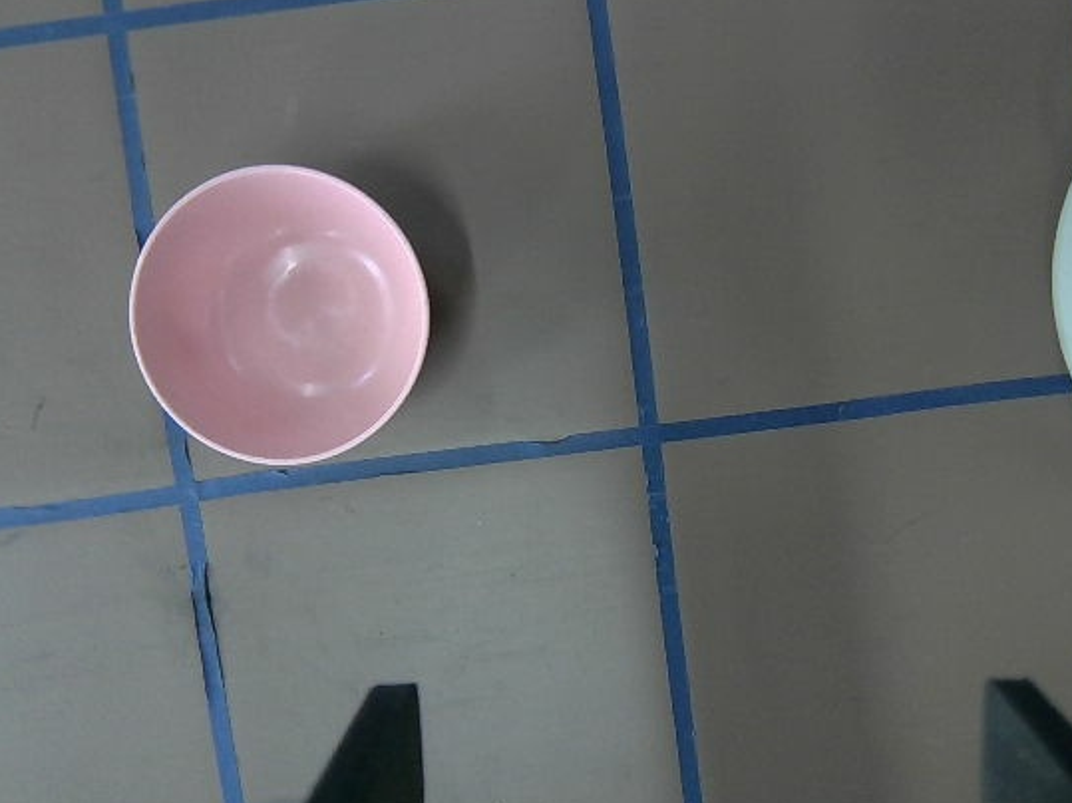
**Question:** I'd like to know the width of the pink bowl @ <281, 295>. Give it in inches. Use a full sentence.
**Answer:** To fit around the pink bowl @ <281, 295>, the fingers should spread 5.3 in.

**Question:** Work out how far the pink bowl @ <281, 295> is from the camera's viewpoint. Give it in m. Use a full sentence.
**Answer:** Along the camera's viewing axis, the pink bowl @ <281, 295> is 0.460 m out.

